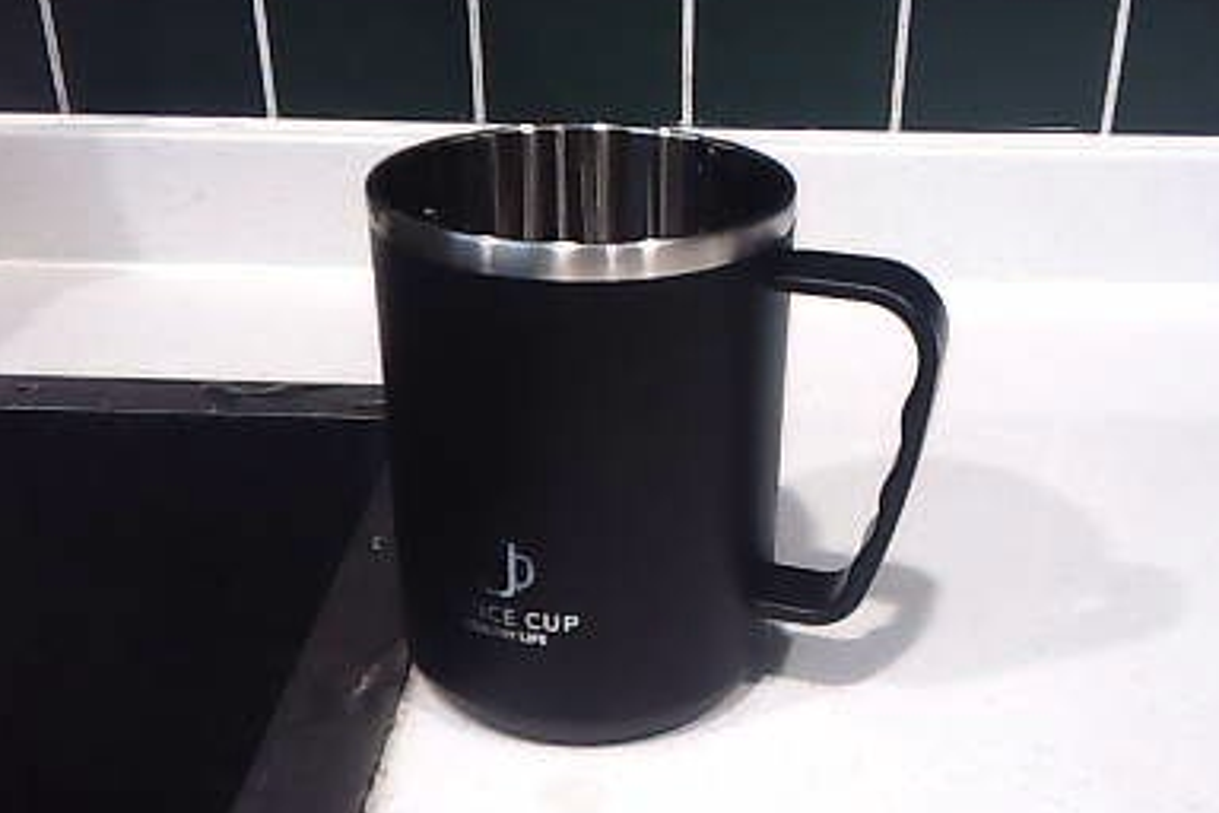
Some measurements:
The matte black mug @ (579, 439) — how wide is it in reality?
A) 21 centimeters
B) 11 centimeters
Answer:
B
